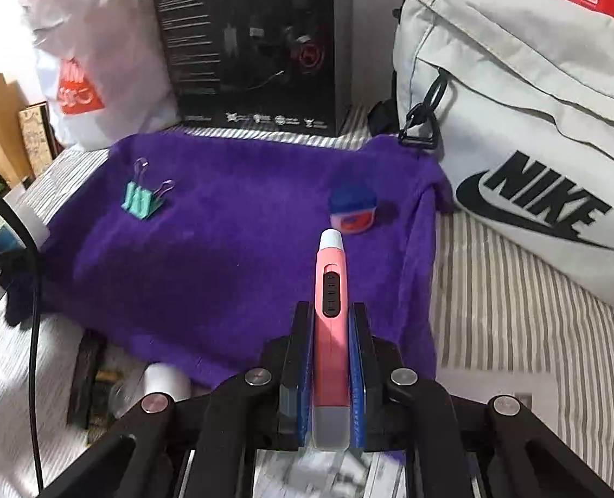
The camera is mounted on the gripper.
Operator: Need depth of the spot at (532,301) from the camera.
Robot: roughly 8.4 inches
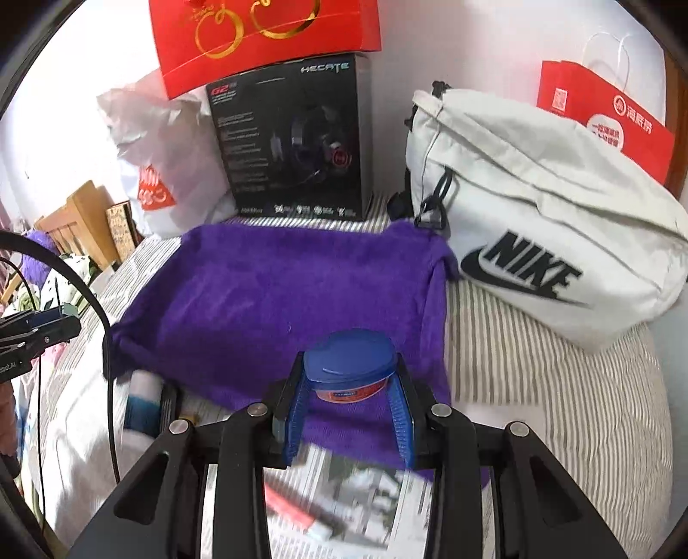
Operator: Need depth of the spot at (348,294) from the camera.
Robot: roughly 10.6 inches
